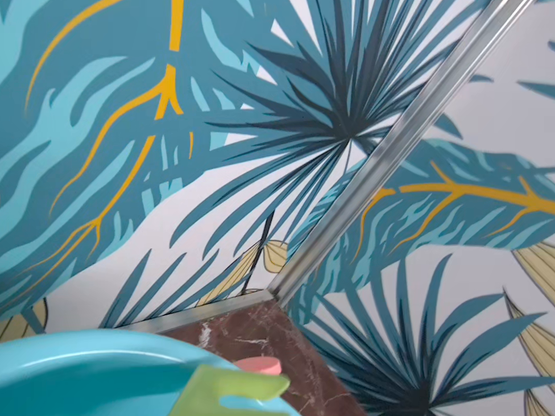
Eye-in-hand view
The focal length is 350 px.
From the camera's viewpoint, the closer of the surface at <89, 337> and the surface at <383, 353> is the surface at <89, 337>.
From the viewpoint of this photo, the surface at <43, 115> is 18.7 cm away.
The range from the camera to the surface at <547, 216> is 49.0 cm.
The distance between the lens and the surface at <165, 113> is 25.3 cm.
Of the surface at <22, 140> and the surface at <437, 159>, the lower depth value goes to the surface at <22, 140>.
